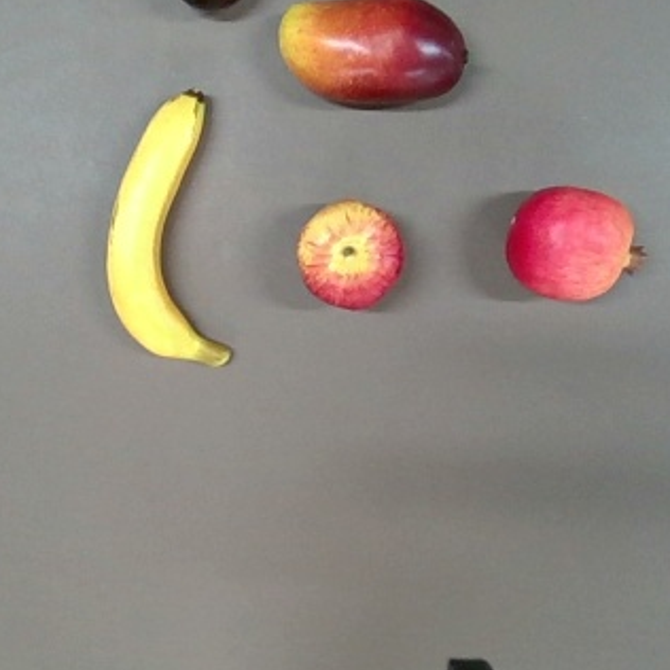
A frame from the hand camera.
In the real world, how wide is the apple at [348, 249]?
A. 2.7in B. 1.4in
A.

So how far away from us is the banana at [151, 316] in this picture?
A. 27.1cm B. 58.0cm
B.

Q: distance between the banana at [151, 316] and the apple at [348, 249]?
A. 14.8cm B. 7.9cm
A.

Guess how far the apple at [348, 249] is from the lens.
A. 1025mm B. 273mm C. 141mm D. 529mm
D.

